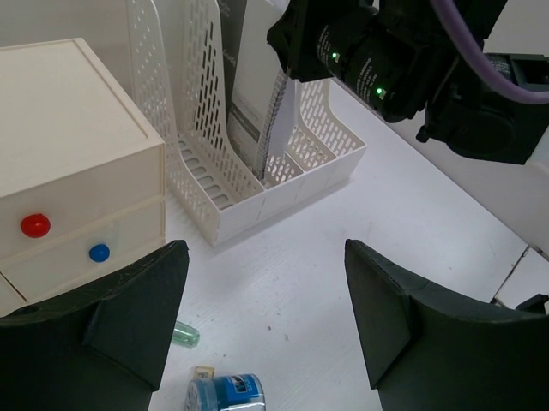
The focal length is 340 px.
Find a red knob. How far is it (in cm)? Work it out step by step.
Position in the image: (35, 226)
Edges: (35, 214), (35, 237)
Apparent span = 237 - 214 = 23 px
Physical span ≈ 1.8 cm
Depth = focal length × physical span / apparent span = 340 × 1.8 / 23 = 26.6 cm
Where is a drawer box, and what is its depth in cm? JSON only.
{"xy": [45, 274], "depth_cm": 31.7}
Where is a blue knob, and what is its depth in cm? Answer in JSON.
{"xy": [99, 253], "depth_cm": 33.8}
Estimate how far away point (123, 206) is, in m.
0.321
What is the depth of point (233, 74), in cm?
47.9
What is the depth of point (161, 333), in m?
0.116
